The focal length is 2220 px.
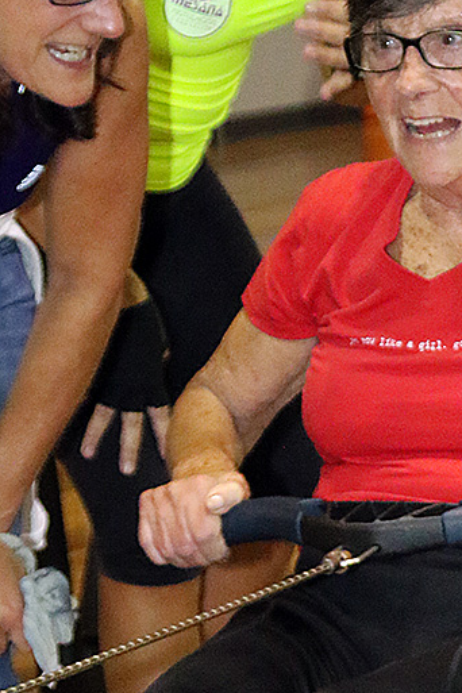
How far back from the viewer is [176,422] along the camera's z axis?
2.35 metres

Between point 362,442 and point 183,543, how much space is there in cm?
21

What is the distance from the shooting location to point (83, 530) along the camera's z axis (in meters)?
4.59

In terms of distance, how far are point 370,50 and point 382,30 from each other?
0.03 metres

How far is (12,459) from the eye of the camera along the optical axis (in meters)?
2.37

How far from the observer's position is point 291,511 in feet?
6.84

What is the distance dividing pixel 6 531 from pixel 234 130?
26.1 ft

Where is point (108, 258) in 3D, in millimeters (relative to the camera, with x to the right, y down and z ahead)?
(-131, -94, 2407)

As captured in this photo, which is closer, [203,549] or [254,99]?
[203,549]

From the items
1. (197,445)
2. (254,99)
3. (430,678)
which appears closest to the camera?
(430,678)

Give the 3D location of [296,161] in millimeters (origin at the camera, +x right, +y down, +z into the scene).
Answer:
(276, -775, 9411)

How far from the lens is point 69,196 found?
7.81 feet

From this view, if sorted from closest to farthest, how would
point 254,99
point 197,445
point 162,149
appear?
point 197,445 → point 162,149 → point 254,99

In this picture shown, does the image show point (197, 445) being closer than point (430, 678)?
No

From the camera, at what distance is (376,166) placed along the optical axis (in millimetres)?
2347

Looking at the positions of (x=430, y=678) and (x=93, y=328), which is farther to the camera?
(x=93, y=328)

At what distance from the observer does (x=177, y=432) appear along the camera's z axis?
7.66ft

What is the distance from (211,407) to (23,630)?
1.01 feet

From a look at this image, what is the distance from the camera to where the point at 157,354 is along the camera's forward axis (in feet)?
9.23

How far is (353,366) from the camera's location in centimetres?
222

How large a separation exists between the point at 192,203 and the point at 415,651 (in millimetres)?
1101

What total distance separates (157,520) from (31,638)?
240mm

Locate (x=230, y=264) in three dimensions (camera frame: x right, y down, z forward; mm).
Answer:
(-1, -110, 2991)
